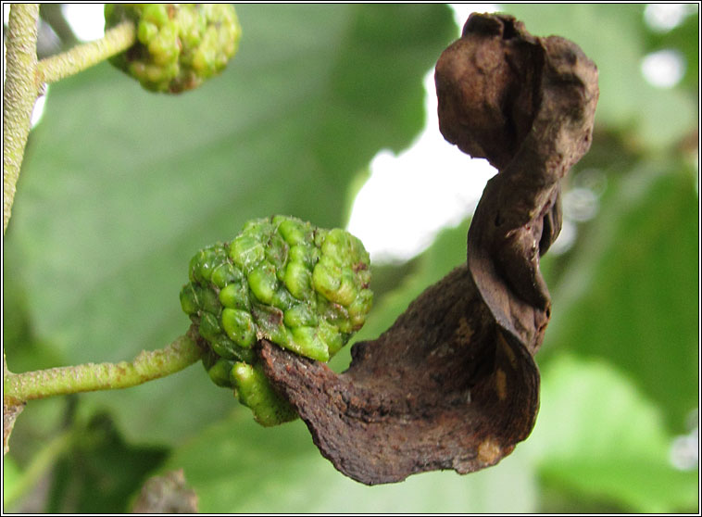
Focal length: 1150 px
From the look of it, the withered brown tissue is 73mm from the camera.
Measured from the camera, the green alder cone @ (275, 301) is 70mm away.
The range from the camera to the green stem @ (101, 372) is 70mm.
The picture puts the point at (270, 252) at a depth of 71mm.
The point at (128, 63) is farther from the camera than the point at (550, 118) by 23mm.
